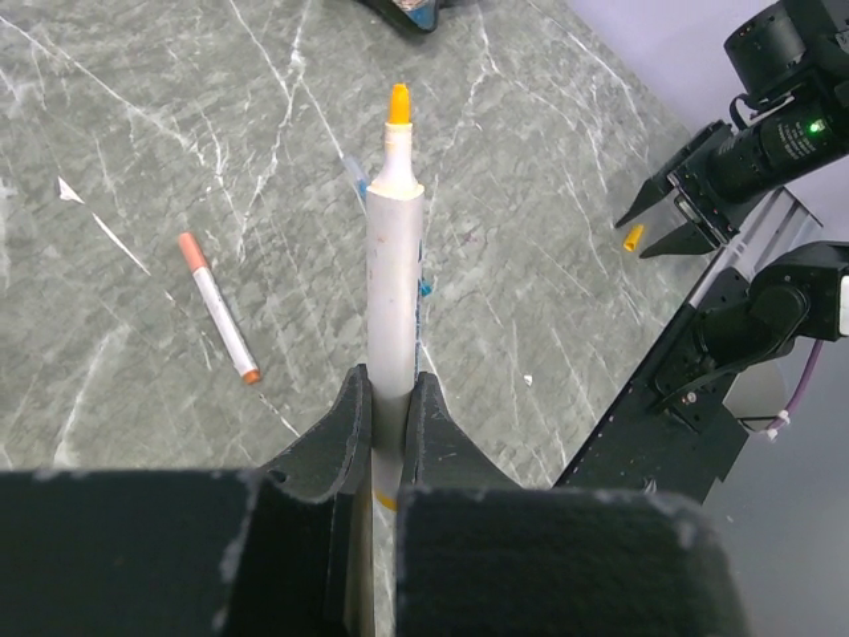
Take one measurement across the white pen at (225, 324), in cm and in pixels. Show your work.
Physical size ≈ 12.6 cm
Edges: (181, 233), (253, 383)
Apparent size = √((253 − 181)² + (383 − 233)²) = 166 px
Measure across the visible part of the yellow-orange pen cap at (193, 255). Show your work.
Physical size ≈ 3.0 cm
Edges: (183, 233), (199, 268)
Apparent size = √((199 − 183)² + (268 − 233)²) = 38 px
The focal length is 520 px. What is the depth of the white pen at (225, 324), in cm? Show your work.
Depth = focal length × physical size / apparent size = 520 × 12.6 / 166 = 39.5 cm
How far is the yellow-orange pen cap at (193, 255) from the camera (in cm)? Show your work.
Depth = focal length × physical size / apparent size = 520 × 3.0 / 38 = 41.1 cm
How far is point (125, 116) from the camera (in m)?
0.408
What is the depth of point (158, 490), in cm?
3.3
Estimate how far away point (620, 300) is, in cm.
51.5
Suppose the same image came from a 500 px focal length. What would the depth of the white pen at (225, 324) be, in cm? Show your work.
Depth = focal length × physical size / apparent size = 500 × 12.6 / 166 = 38.0 cm
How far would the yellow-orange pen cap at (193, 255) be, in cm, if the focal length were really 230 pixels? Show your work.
Depth = focal length × physical size / apparent size = 230 × 3.0 / 38 = 18.2 cm
